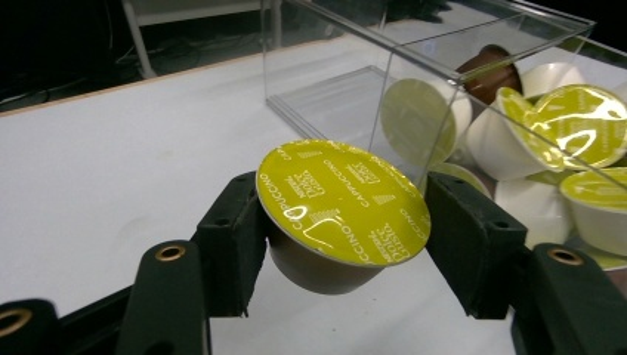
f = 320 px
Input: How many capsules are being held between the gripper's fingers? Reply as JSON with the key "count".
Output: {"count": 1}
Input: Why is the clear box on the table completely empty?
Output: It isn't empty; there are several capsules inside it.
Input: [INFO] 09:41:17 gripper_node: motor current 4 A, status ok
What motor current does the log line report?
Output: 4 A
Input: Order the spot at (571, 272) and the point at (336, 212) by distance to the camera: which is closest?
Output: The spot at (571, 272), by the look of it.
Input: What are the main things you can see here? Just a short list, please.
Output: Coffee capsules, a clear box, black gripper fingers, a white table
